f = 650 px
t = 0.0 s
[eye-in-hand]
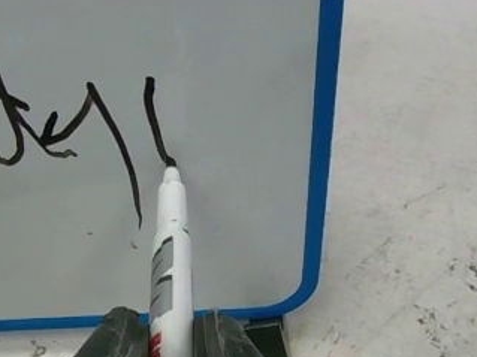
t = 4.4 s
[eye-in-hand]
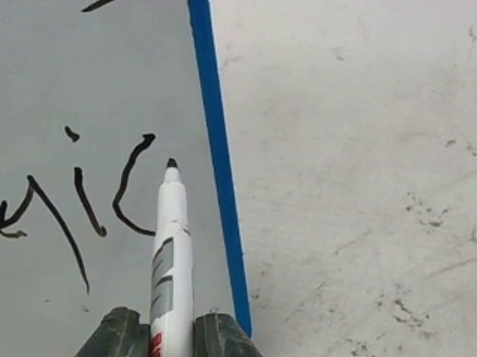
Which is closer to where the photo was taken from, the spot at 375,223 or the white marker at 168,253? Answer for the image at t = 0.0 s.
The white marker at 168,253
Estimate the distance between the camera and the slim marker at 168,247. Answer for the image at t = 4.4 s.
Roughly 15.8 cm
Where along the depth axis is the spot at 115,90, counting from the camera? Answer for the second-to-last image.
Roughly 17.5 cm
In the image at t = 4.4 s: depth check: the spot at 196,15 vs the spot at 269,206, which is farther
The spot at 269,206
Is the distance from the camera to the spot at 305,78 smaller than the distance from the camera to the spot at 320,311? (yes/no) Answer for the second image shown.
No
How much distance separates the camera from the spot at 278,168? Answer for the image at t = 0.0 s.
Roughly 19.5 cm
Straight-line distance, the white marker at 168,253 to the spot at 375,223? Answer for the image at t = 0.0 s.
Roughly 14.9 cm
